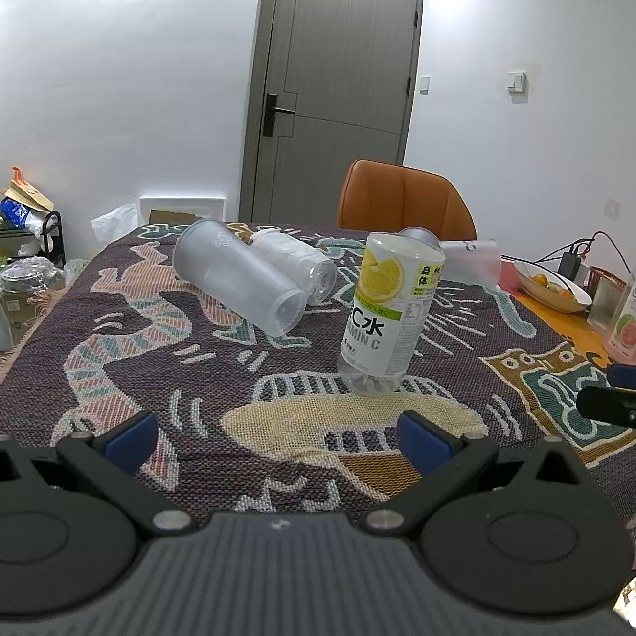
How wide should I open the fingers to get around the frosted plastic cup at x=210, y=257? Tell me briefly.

The frosted plastic cup at x=210, y=257: about 6.2 centimeters.

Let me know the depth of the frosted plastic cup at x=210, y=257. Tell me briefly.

I'd estimate 37.6 centimeters.

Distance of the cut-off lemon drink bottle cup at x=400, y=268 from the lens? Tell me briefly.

It's about 23.6 centimeters away.

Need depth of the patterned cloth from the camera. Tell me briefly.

Approximately 25.6 centimeters.

